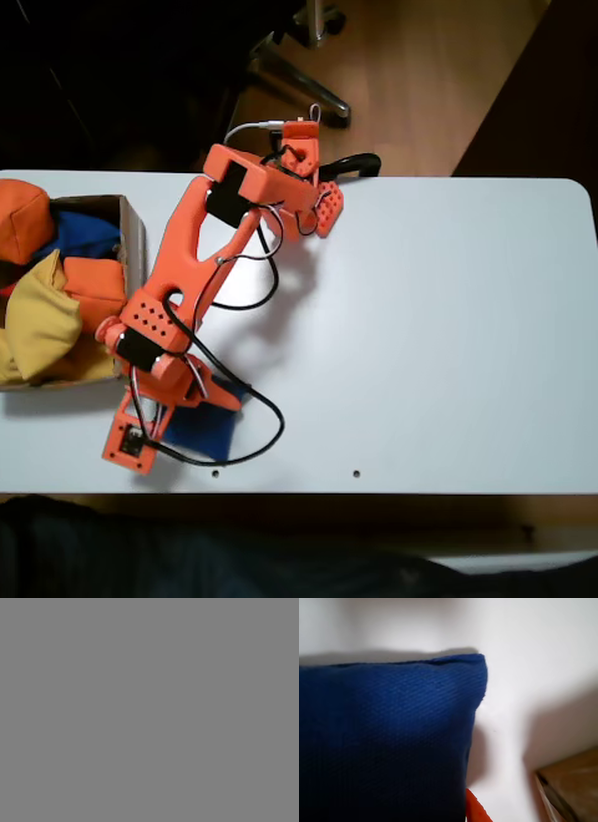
Work out how far point x=556, y=728 is from the camera's viewpoint. 72 mm
Compute the depth of the box at x=572, y=784 in camera coordinates. 61 mm
distance camera point x=515, y=668 64 mm
